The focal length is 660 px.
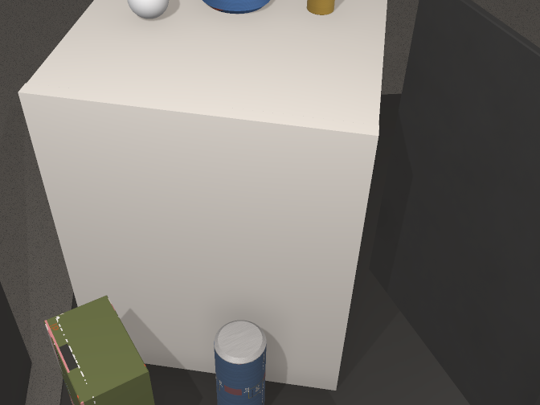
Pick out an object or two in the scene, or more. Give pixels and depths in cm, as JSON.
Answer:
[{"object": "can", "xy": [240, 363], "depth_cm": 65.0}]

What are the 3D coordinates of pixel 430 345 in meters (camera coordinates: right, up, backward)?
(0.173, -0.154, -0.704)

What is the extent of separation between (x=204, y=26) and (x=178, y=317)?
0.310 meters

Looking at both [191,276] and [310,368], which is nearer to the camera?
[191,276]

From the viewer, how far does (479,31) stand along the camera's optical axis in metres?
0.499

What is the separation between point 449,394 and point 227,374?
0.283 metres

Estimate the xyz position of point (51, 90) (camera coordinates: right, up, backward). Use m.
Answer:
(-0.181, 0.093, -0.555)

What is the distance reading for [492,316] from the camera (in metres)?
0.584

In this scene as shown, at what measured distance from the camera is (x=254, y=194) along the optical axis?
1.919 feet

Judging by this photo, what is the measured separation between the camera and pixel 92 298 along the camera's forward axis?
2.388 ft

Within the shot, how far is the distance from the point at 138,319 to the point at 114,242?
0.402 feet

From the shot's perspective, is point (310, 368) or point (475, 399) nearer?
point (475, 399)

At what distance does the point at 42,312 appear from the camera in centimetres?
180.9

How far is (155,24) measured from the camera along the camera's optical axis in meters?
0.645

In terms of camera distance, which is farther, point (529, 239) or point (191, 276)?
point (191, 276)

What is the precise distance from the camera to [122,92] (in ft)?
1.828

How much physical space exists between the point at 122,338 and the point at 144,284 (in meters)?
0.088

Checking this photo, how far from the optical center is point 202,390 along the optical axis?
2.537 ft
